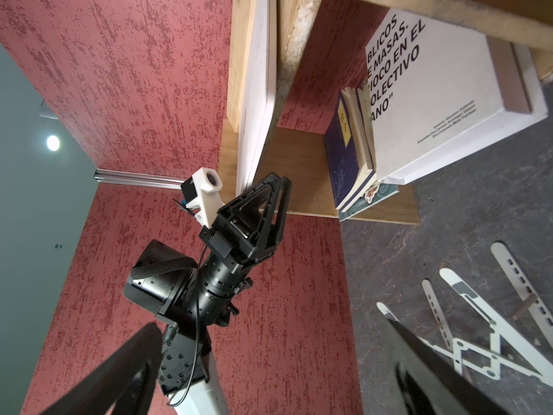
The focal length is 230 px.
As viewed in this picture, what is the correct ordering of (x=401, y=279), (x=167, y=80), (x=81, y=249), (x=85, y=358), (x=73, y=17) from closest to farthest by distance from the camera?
(x=73, y=17), (x=167, y=80), (x=401, y=279), (x=85, y=358), (x=81, y=249)

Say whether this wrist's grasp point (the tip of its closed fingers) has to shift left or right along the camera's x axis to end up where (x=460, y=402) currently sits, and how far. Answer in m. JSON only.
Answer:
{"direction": "right", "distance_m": 0.047}

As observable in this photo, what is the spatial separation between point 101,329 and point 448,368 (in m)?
0.906

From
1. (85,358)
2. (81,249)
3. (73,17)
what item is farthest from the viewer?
(81,249)

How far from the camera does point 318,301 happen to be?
2.884 feet

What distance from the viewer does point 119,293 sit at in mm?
742

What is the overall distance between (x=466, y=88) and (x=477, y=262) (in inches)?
14.22

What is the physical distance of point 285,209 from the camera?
0.971 feet

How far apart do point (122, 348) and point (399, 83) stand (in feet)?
1.170

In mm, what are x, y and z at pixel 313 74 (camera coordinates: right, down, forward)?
(83, -284, 531)

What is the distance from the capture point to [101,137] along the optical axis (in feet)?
2.302

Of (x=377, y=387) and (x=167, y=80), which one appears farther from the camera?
(x=377, y=387)

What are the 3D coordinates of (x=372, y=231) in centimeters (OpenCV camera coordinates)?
(29.9, 7.1, 74.2)

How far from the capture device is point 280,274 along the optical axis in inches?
34.75

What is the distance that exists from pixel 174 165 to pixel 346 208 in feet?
2.165

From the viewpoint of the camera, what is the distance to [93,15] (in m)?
0.418

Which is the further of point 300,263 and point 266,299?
point 300,263

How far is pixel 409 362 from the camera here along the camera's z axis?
0.255 feet

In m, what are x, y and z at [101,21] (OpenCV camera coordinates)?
(-0.333, -0.330, 0.426)

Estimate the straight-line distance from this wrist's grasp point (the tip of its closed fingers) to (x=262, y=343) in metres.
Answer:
0.772

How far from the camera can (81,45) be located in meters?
0.463

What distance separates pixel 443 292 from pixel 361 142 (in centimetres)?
35.4

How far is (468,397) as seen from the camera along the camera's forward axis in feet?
0.193

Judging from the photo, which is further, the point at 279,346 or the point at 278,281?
the point at 278,281

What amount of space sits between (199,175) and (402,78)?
0.921ft

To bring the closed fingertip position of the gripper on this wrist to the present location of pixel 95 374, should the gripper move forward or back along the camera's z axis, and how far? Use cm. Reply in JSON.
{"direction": "back", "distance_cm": 2.9}

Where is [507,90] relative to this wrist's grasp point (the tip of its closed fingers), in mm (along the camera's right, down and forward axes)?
(185, -135, 93)
